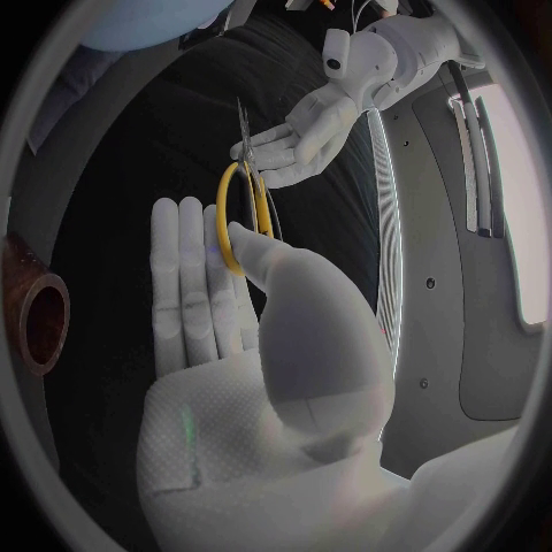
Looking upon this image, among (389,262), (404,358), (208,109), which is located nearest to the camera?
(208,109)

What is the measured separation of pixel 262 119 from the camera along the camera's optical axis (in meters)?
0.70

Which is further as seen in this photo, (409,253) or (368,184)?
(368,184)

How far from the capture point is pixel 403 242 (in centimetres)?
113.2

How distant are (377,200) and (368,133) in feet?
3.40

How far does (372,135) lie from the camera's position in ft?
5.35

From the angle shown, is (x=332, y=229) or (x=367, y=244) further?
(x=367, y=244)

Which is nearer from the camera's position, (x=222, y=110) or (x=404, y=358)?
(x=222, y=110)

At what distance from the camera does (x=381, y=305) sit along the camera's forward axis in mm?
1169

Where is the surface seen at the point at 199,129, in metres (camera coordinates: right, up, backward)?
(-0.309, 0.498, -0.506)

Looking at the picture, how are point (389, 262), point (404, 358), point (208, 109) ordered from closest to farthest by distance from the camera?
point (208, 109) → point (404, 358) → point (389, 262)

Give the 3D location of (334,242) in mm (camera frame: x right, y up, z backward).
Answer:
(405, 175, -959)

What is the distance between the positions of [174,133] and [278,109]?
66.0 centimetres

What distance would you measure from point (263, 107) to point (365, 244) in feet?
3.71

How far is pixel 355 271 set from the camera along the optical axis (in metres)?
1.07

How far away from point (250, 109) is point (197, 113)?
0.31 metres

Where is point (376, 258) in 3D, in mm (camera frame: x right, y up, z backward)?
(1009, 133, -1298)

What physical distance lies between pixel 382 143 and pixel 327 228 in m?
1.70

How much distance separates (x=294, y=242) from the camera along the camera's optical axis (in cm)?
78.6

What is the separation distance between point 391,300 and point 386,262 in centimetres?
29.8

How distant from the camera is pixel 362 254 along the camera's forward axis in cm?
114.8

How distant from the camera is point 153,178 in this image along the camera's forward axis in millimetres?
418

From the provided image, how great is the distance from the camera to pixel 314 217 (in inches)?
34.44
